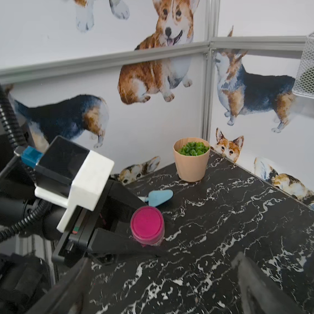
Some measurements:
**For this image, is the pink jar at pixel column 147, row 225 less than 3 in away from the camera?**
no

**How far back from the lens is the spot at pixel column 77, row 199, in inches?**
5.2 in

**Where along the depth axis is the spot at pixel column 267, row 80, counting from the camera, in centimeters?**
59.0 cm

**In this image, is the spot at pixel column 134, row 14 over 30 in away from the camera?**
no

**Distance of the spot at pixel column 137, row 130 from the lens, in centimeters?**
70.9 cm

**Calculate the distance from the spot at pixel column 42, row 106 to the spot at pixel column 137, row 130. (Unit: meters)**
0.303 m

